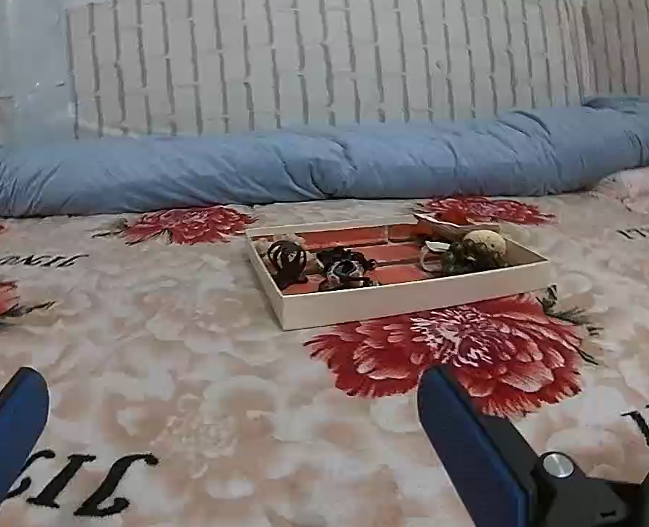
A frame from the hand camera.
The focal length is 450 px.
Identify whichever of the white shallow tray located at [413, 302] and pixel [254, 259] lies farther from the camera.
Farther: pixel [254, 259]
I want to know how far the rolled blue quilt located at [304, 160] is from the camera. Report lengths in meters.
Looks like 0.94 m.
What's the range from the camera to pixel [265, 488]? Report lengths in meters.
Depth: 0.23 m.
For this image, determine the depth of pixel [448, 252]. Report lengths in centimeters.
The camera is 52 cm from pixel [448, 252].
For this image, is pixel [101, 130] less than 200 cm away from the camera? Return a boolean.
True
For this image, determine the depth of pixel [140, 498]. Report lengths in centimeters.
The depth is 21 cm.
